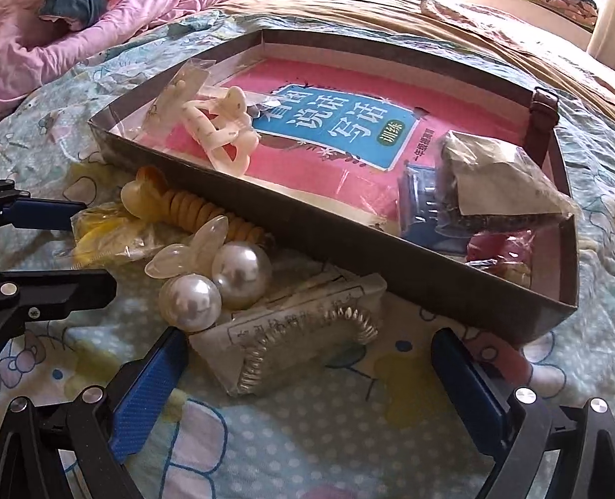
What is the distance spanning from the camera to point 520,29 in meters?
0.654

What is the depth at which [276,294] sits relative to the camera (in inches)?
4.32

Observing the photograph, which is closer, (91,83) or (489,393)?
(489,393)

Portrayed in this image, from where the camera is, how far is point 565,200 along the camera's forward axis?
0.099m

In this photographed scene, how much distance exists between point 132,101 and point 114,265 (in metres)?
0.163

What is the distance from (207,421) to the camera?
91mm

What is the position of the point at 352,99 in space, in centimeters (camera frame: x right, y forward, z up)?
(3.6, 22.2, 12.1)

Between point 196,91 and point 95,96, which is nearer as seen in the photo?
point 196,91

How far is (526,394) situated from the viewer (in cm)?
6.1

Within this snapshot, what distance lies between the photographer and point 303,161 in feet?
0.576

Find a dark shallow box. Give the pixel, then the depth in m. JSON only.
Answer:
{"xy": [411, 247], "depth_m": 0.095}

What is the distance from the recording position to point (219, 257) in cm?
10.3

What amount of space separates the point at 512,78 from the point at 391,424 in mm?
429

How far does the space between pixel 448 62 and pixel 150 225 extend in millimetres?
273

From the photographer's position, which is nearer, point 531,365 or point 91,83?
point 531,365

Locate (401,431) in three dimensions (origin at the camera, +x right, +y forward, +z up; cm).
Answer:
(3.3, 8.9, -6.4)

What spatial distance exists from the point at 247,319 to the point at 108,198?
144 mm

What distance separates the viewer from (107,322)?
4.38 inches

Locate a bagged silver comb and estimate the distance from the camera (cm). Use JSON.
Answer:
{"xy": [303, 346], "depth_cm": 10.2}
